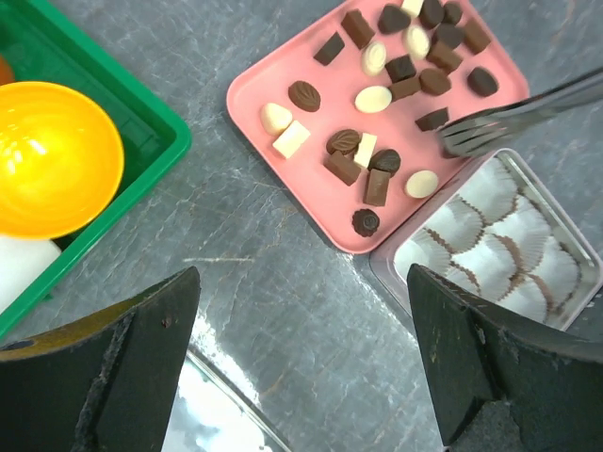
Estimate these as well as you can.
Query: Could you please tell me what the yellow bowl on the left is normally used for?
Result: It is normally used for holding or serving food.
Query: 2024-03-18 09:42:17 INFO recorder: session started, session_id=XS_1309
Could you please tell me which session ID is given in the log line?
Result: The session ID in the log line is XS_1309.
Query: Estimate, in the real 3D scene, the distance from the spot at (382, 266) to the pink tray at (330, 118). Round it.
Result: Somewhere around 6 in.
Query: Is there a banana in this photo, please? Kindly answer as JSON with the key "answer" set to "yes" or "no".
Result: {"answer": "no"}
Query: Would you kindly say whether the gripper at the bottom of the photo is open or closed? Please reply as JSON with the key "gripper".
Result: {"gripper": "open"}
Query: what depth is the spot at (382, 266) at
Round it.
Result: Roughly 14 in from the viewpoint.
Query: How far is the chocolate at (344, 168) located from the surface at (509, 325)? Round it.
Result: My estimate is 12 in.
